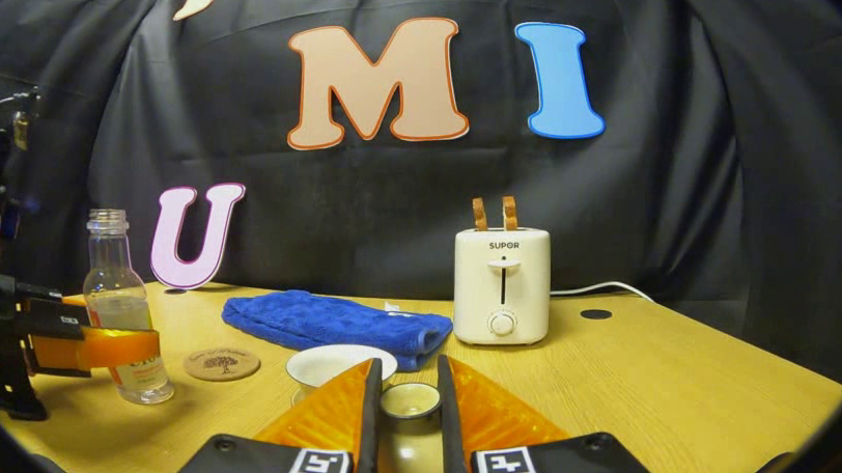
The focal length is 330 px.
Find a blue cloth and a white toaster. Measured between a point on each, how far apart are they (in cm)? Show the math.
Blue cloth: pixel (325, 322), depth ≈ 45.1 cm
White toaster: pixel (502, 284), depth ≈ 40.5 cm
Gap in the image plane ≈ 25.2 cm
Depth gap = 45.1 − 40.5 = 4.6 cm
Total distance = √(gap in the image plane² + depth gap²) = √(25.2² + 4.6²) = 25.6 cm
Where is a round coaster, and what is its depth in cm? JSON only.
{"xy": [221, 363], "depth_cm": 31.4}
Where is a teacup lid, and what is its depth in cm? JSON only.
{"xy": [411, 405], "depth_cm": 11.5}
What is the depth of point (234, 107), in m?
0.72
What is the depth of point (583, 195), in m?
0.61
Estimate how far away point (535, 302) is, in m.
0.40
